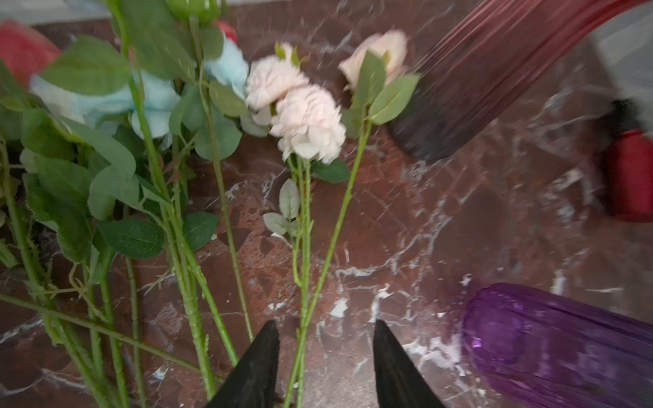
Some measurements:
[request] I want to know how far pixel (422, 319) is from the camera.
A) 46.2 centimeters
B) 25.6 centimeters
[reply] B
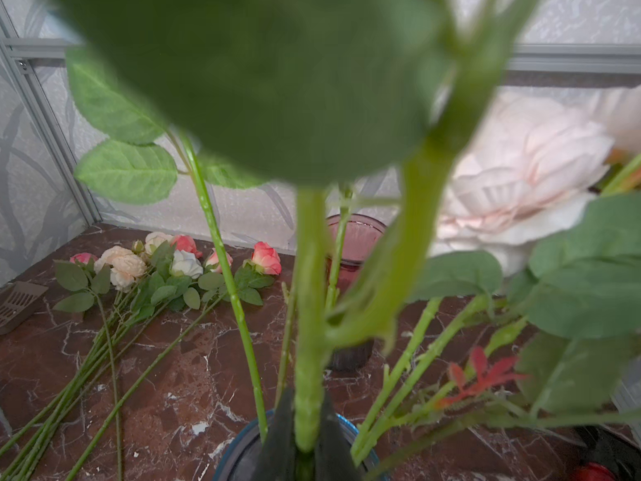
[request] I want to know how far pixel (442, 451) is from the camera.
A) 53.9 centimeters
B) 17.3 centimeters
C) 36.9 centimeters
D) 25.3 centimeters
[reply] C
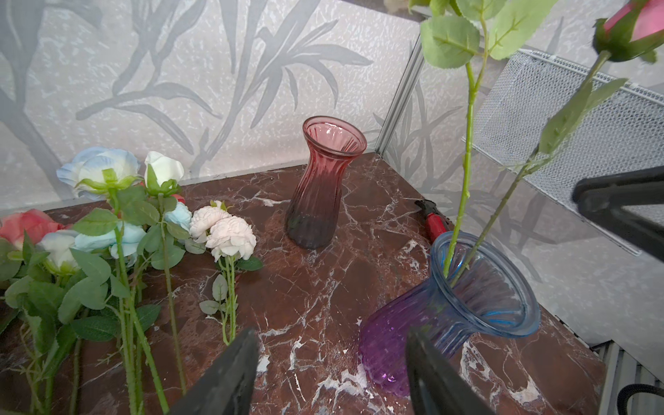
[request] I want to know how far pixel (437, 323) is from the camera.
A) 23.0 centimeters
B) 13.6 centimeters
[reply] A
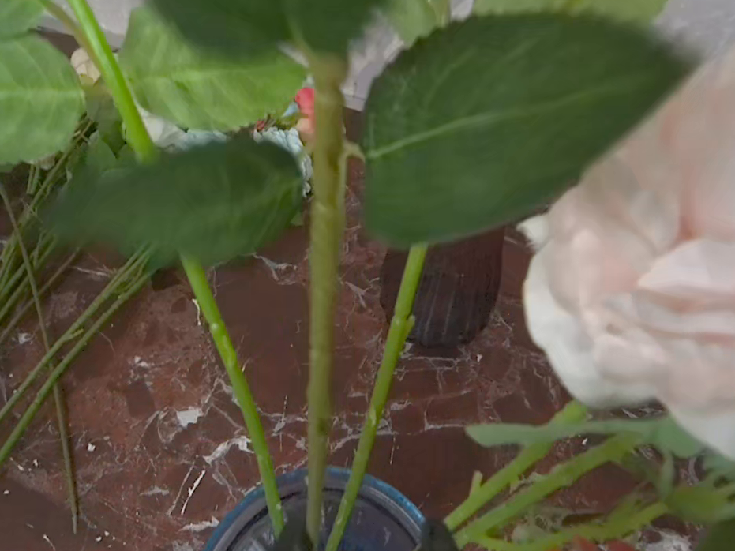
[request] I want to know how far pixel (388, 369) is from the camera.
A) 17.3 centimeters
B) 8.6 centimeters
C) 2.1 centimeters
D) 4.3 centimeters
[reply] A
